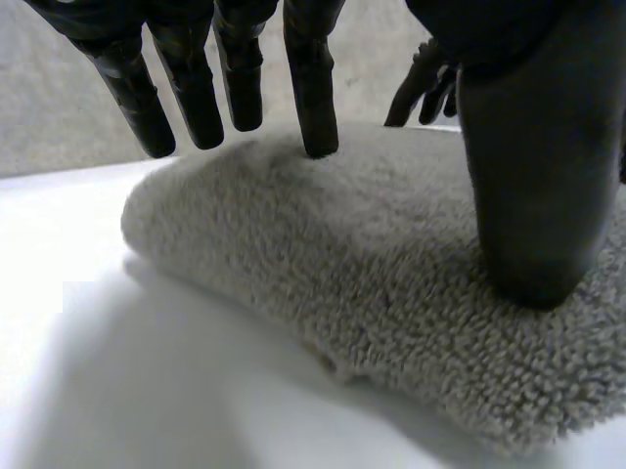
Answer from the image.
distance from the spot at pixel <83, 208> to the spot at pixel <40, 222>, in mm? 42 millimetres
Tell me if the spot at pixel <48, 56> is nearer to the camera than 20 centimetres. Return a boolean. False
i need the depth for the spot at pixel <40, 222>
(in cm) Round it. 37 centimetres
